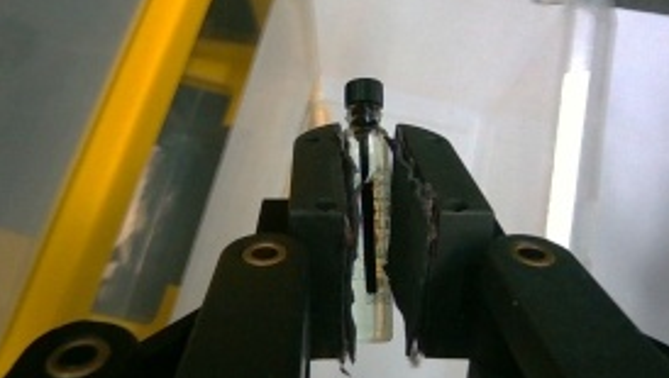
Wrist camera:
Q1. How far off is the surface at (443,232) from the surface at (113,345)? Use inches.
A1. Just about 1.8 inches.

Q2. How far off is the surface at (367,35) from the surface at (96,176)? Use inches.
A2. Just about 4.1 inches.

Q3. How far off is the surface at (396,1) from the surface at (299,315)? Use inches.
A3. Just about 4.4 inches.

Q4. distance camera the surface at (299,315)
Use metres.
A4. Close to 0.062 metres.

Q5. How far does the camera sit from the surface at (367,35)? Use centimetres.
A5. It's about 17.1 centimetres away.

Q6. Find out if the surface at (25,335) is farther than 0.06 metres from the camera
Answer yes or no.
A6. yes

